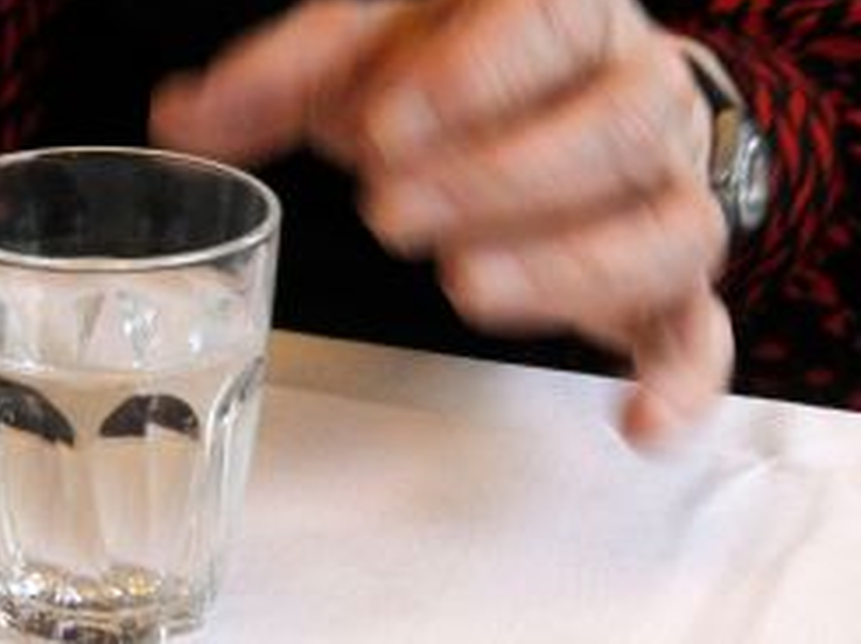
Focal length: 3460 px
1. At what distance from the camera does the wristwatch at pixel [733, 148] appear? Use cm. No need to be exact.
Around 84 cm.
2. Not the pixel distance, the real one: how far is the wristwatch at pixel [733, 148] from point [701, 470]? Use cm. No need to be exact.
Just about 11 cm.
3. Estimate how far point [638, 103] lies from point [561, 295] in the physical scene. Use cm. No need to be exact.
Just about 5 cm.
4. Can you see whether point [799, 134] or point [638, 103] is farther from the camera?
Probably point [799, 134].
5. In this picture, how far from the camera is point [701, 470]? Use cm. No need to be exact.
Depth: 77 cm.
6. From the camera, how far is point [561, 295]? Use cm. No need to be exact.
Roughly 75 cm.
